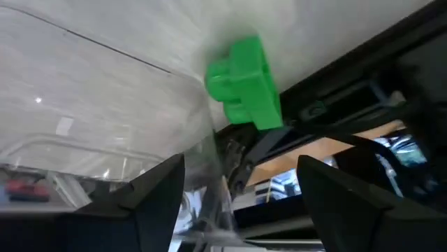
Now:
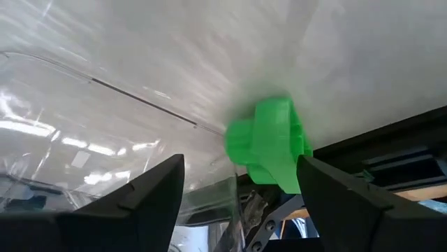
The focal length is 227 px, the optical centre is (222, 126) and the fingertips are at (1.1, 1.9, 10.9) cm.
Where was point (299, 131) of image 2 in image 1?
[267, 70]
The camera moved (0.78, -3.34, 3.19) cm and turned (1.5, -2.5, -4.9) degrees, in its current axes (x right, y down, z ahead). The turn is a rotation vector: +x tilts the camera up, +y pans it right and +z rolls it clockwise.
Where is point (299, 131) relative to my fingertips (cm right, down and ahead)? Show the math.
Match in image 1: (267, 70)
Lens distortion: small
With the camera's turn undone = (267, 70) rotated by (-1.5, 2.5, 4.9) degrees = (281, 80)
Disparity in y = 80 - 131 = -51 px
Pixels from centre = 80 - 126 = -46 px
Depth = (focal length · move down - pixels from centre · move ahead) / disparity = (227 · (-3.34) - (-46) · 3.19) / (-51) = (-758.18 - (-146.74)) / (-51) = -611.44 / (-51) = 12.0 cm
Right of the camera = (x - centre x) · depth / focal length = (299 - 222) · 12.0 / 227 = 4.1 cm
Down from the camera = (y - centre y) · depth / focal length = (131 - 126) · 12.0 / 227 = 0.3 cm
Offset = (right, down, depth) - fingertips = (4.1, 0.3, 12.0) - (1.1, 1.9, 10.9) = (3.0, -1.6, 1.1) cm
Is that point where the fingertips would close? no
